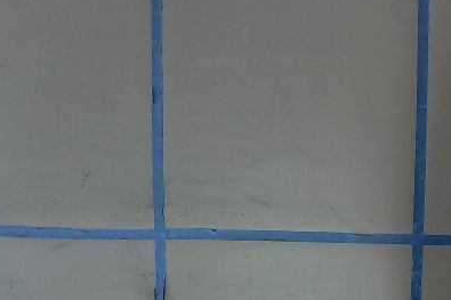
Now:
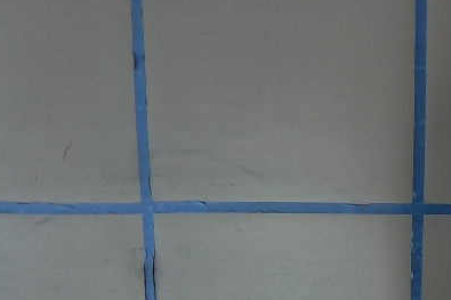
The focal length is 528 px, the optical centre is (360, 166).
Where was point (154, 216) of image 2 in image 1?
[166, 242]
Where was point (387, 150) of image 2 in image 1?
[389, 183]
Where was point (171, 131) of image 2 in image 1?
[185, 162]
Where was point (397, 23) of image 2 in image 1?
[401, 65]
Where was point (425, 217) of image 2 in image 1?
[424, 247]
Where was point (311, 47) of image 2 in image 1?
[319, 85]
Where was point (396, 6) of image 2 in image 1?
[400, 49]
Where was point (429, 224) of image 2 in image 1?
[429, 254]
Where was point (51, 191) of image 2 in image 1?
[69, 217]
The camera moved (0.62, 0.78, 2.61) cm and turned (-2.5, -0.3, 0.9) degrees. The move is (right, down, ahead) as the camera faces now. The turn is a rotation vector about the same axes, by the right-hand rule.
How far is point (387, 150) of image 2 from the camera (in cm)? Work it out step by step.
In image 1: (389, 183)
Lens distortion: small
With the camera's turn undone = (389, 183) rotated by (2.5, 0.3, -0.9) degrees = (392, 159)
Disparity in y = 159 − 150 = 9 px, too small to triangulate
Depth by eye ≈ 45.1 cm
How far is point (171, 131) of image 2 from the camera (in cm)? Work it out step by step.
In image 1: (185, 162)
Lens distortion: small
With the camera's turn undone = (185, 162) rotated by (2.5, 0.3, -0.9) degrees = (188, 142)
Disparity in x = 188 − 171 = 17 px
Pixels from centre = 188 − 360 = -172 px
Depth = (focal length × move right − pixels from centre × move ahead) / disparity = (528 × 0.62 − (-172) × 2.61) / 17 = (327.36 − (-448.92)) / 17 = 776.28 / 17 = 45.7 cm
